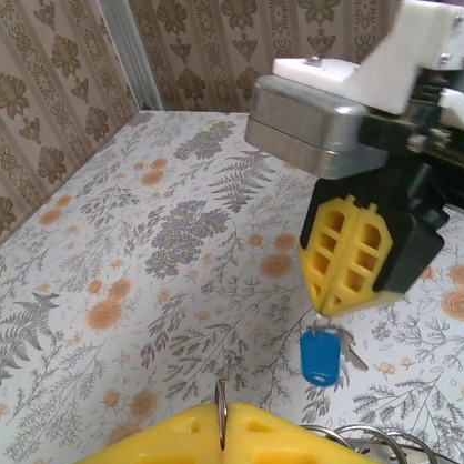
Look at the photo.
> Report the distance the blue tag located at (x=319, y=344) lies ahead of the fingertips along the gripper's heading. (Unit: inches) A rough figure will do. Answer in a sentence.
The axial distance from the jaws to the blue tag located at (x=319, y=344) is 5 in.
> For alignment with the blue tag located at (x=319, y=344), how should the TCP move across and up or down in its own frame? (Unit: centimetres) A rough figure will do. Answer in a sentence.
Aligning the claw with the blue tag located at (x=319, y=344) in the gripper's frame takes 6 cm right and 7 cm down.
